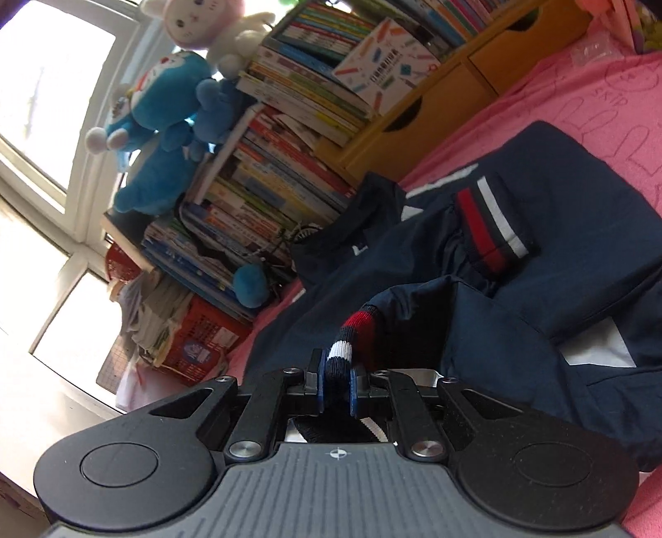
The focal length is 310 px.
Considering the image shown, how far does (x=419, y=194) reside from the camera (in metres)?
0.307

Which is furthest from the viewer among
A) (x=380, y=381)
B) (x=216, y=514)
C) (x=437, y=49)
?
(x=437, y=49)

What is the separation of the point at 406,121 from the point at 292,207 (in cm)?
24.1

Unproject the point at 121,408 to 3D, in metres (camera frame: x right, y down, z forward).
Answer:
(-0.570, 0.322, 0.624)

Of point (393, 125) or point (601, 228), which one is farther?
point (393, 125)

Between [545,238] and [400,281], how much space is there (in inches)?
4.85

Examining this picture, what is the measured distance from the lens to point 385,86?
0.341m

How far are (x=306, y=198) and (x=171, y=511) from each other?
1.625 feet

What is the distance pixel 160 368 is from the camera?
0.739 m

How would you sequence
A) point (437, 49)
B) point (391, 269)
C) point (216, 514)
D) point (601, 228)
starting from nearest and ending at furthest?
point (216, 514), point (601, 228), point (391, 269), point (437, 49)

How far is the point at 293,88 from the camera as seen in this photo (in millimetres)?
399

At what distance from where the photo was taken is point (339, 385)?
0.355ft

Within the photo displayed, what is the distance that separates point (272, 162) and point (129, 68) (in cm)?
42.4

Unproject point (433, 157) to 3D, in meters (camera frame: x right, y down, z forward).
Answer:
(0.125, -0.169, 0.372)

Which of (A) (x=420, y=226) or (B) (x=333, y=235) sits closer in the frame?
(A) (x=420, y=226)

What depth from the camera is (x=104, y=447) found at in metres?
0.046

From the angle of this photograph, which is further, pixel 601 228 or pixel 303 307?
pixel 303 307

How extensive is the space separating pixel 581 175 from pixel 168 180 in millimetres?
560

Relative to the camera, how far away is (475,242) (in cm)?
20.4

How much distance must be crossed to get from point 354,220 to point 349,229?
0.044ft

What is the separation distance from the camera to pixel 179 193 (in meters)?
0.484

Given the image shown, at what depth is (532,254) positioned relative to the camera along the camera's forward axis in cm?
17.5

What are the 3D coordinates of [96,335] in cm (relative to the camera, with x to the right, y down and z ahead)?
(-71.1, 14.6, 70.3)
